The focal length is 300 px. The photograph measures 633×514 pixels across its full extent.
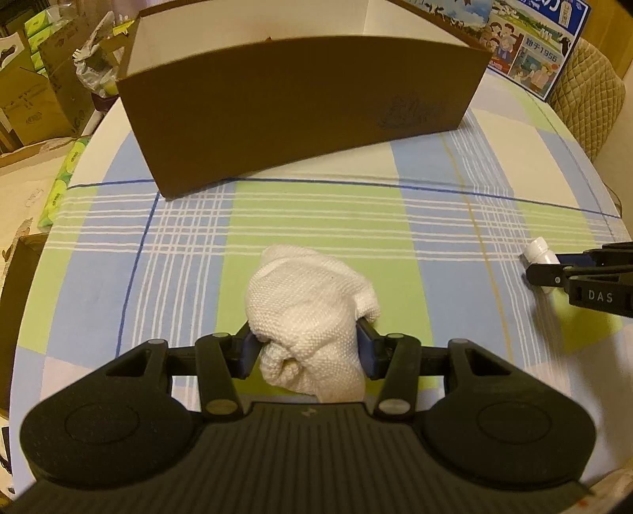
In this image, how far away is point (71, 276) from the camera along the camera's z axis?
191 millimetres

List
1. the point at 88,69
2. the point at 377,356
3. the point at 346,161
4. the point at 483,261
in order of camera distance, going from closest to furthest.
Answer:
the point at 377,356 → the point at 483,261 → the point at 346,161 → the point at 88,69

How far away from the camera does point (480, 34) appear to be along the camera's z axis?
375 mm

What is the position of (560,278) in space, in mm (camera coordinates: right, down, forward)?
(193, 21, 165)

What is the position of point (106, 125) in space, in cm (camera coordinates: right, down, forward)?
(-26.0, -16.2, 28.6)

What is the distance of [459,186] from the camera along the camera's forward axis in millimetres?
269

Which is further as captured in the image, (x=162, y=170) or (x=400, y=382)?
(x=162, y=170)

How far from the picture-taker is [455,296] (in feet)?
0.685

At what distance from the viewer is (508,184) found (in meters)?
0.280

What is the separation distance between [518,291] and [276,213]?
225mm

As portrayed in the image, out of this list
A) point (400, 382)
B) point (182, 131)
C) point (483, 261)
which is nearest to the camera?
point (400, 382)

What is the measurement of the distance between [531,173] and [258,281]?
14.79 inches

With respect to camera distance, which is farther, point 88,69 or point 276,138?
point 88,69

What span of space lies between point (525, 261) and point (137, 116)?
34.6cm

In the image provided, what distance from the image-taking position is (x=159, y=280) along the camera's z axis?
199mm

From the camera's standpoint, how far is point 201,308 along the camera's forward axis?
192 millimetres

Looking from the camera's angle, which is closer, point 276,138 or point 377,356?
point 377,356

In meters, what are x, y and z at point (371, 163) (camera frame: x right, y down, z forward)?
(0.060, -0.084, 0.272)

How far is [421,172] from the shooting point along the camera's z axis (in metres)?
0.272

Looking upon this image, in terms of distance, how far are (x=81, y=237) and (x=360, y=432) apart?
275 millimetres

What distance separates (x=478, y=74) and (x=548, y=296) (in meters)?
0.241

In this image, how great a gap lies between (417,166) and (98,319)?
1.038 ft

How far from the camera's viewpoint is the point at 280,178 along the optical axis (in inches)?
10.03
